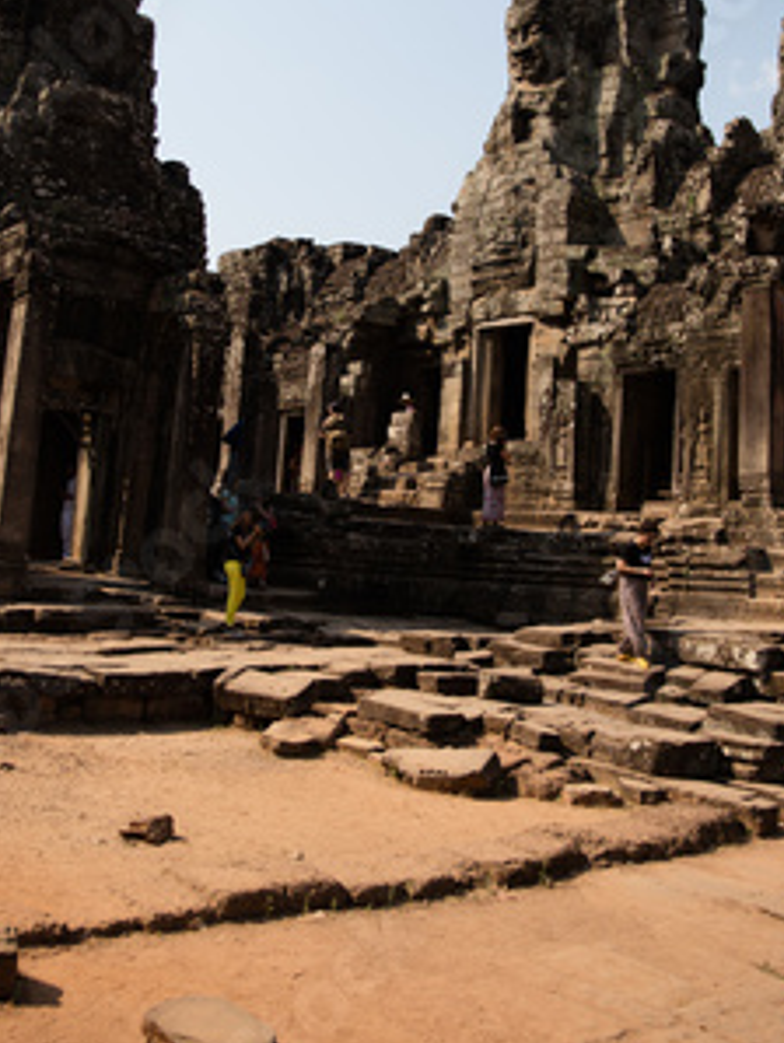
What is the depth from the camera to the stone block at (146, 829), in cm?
489.1
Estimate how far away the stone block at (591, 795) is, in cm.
614.8
